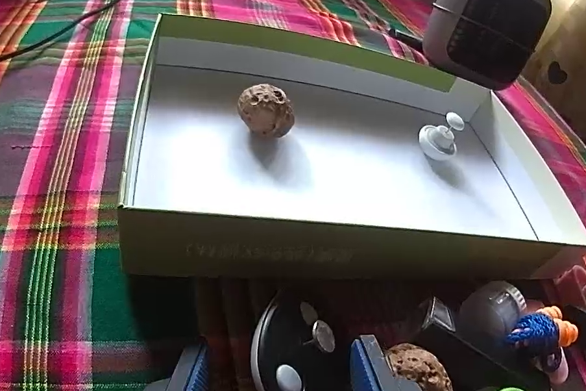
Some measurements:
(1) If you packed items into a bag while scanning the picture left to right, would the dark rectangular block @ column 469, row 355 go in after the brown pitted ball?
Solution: yes
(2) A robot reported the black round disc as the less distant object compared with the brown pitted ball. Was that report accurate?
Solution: yes
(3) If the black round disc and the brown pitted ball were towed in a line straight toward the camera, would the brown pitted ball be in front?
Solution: no
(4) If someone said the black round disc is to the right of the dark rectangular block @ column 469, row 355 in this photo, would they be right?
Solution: no
